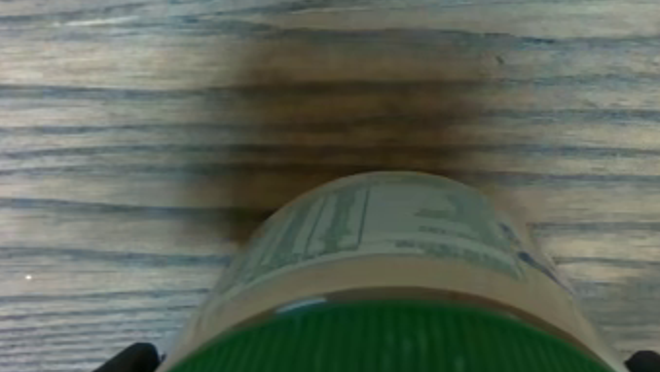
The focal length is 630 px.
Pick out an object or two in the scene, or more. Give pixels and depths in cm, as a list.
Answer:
- jar (368,240): 8.1 cm

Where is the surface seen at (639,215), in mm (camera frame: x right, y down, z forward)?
(61, 6, 118)

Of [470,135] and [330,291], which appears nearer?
[330,291]

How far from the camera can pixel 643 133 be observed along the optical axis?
0.376 feet

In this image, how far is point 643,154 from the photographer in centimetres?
11.5

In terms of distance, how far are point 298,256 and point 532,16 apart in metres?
0.07

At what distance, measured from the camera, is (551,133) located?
11.6cm

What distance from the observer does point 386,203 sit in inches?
3.76

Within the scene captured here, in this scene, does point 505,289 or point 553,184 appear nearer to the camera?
point 505,289

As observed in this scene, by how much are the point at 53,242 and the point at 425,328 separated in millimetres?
92

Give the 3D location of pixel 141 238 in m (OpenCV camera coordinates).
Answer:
(-0.036, 0.010, 0.129)

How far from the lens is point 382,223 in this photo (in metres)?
0.09

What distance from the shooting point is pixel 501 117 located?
0.382 ft

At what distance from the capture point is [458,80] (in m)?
0.12

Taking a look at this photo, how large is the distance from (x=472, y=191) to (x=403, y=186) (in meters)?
0.01

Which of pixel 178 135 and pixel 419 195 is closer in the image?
pixel 419 195

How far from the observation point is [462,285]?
0.07 metres
